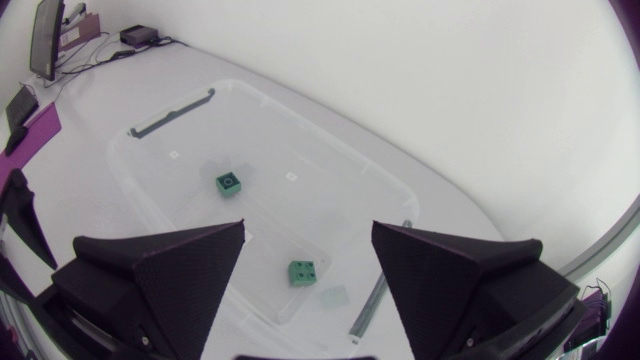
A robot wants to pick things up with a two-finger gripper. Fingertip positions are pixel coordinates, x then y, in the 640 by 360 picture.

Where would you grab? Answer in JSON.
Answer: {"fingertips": [[281, 276], [318, 273]]}

